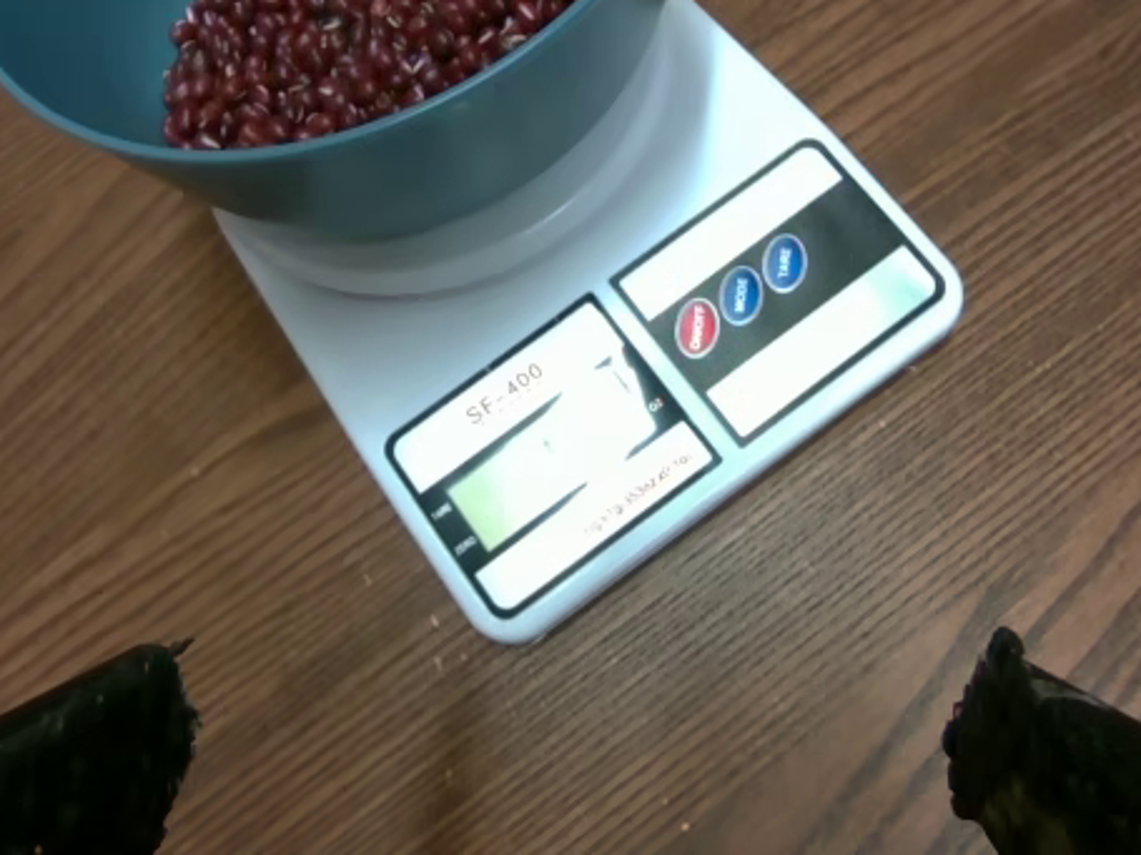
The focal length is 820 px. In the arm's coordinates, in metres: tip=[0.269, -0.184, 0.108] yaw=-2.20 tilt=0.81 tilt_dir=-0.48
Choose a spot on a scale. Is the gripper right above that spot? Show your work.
Scale: at (575, 374)
Going straight down, the gripper lands at: (655, 696)
Offset right in the image ≈ -0.017 m
Offset up in the image ≈ 0.078 m
Image right, in the arm's axes = (cos(yaw), sin(yaw)) = (cos(-2.20), sin(-2.20)) = (-0.589, -0.808)
Image up, in the arm's axes = (-sin(yaw), cos(yaw)) = (0.808, -0.589)
Move = offset right × image right + offset up × image up = -0.017 × (-0.589, -0.808) + 0.078 × (0.808, -0.589) = (0.073, -0.032) m
Target = tip + move = (0.269, -0.184) + (0.073, -0.032) = (0.342, -0.216) m
Length of the move = √(0.073² + (-0.032)²) = 0.080 m
Lined up (within 0.02 m)? 0.080 ≥ 0.02, so no
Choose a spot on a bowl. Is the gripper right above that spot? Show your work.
Bowl: at (68, 13)
Going straight down, the gripper lands at: (655, 696)
Offset right in the image ≈ -0.134 m
Offset up in the image ≈ 0.157 m
Image right, in the arm's axes = (cos(yaw), sin(yaw)) = (cos(-2.20), sin(-2.20)) = (-0.589, -0.808)
Image up, in the arm's axes = (-sin(yaw), cos(yaw)) = (0.808, -0.589)
Move = offset right × image right + offset up × image up = -0.134 × (-0.589, -0.808) + 0.157 × (0.808, -0.589) = (0.206, 0.016) m
Target = tip + move = (0.269, -0.184) + (0.206, 0.016) = (0.475, -0.168) m
Length of the move = √(0.206² + 0.016²) = 0.207 m
Lined up (within 0.02 m)? 0.207 ≥ 0.02, so no
